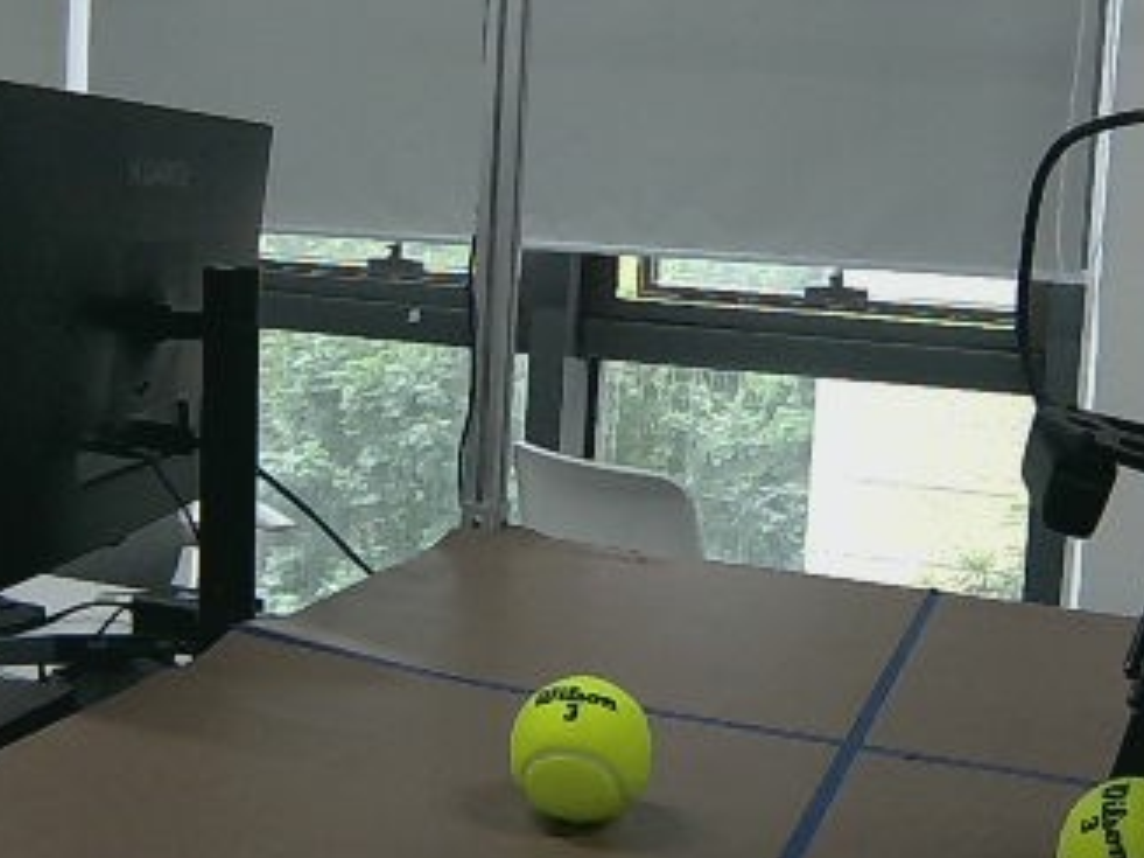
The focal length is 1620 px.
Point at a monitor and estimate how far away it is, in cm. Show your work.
Position in the image: (82, 358)
Endpoints: (73, 557), (118, 100)
Size in the image = √((118 - 73)² + (557 - 100)²) = 459 px
Actual size ≈ 31.1 cm
Distance = focal length × actual size / size in the image = 1620 × 31.1 / 459 = 109.8 cm
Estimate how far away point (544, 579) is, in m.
1.242
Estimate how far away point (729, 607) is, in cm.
119.6
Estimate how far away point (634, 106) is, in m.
2.602
